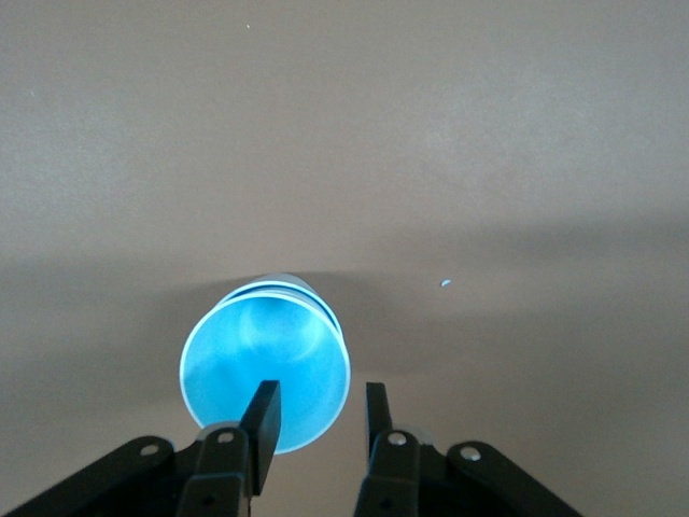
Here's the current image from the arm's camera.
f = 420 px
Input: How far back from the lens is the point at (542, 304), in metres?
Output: 0.32 m
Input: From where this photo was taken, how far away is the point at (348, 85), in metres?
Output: 0.28 m
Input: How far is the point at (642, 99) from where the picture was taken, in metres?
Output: 0.31 m
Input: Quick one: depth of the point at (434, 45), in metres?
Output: 0.28 m
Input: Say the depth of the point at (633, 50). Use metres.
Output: 0.30 m
